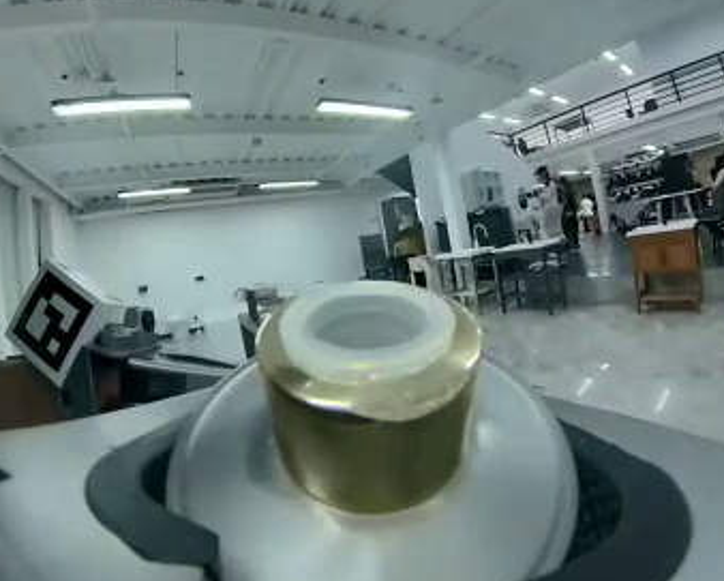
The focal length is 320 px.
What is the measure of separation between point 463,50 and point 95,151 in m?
4.723

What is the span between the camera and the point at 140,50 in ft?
6.033

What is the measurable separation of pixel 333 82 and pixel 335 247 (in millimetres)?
3193

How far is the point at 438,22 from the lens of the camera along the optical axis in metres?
2.159

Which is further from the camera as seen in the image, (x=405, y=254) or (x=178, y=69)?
(x=405, y=254)

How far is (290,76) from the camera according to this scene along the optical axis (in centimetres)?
276.6

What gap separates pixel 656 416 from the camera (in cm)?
123.7

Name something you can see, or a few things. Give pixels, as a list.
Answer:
- gold collar (358, 425)

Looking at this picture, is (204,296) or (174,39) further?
(204,296)

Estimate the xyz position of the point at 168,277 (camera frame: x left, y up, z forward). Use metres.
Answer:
(3.319, 0.137, 5.132)

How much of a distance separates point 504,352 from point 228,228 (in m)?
4.767

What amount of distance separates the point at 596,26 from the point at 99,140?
18.174 ft

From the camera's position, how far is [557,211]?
378.7 cm

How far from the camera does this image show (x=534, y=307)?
363.4 cm

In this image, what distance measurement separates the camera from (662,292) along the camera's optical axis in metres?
2.427

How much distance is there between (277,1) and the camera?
5.562ft

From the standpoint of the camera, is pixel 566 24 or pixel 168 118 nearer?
pixel 566 24

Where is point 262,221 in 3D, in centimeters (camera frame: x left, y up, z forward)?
(178.0, 118.5, 552.4)
